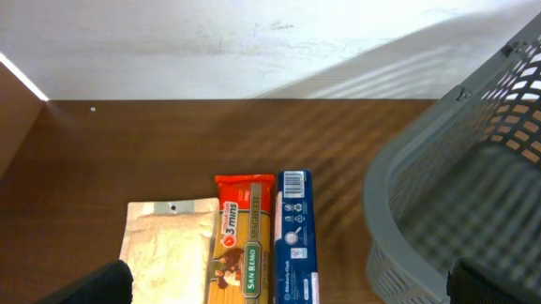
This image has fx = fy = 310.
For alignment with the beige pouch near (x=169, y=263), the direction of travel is left.
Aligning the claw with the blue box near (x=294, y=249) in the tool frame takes 1.0 centimeters left and 21.0 centimeters down.
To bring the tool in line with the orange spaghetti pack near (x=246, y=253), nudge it left.
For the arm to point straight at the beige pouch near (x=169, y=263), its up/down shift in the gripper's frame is 25.9 centimeters down.
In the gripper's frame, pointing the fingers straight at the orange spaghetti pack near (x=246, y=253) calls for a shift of 8.4 centimeters left and 24.2 centimeters down.
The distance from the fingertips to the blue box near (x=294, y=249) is 33.2 centimeters.
